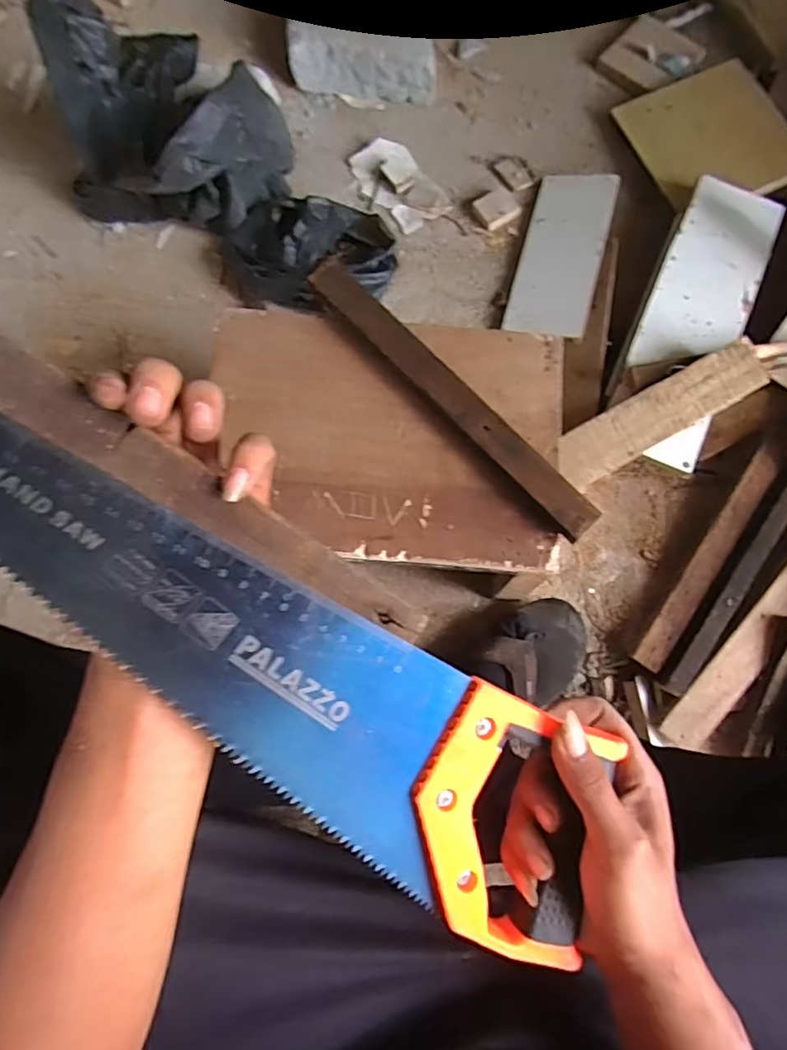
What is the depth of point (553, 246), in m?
0.792
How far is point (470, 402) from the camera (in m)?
0.509
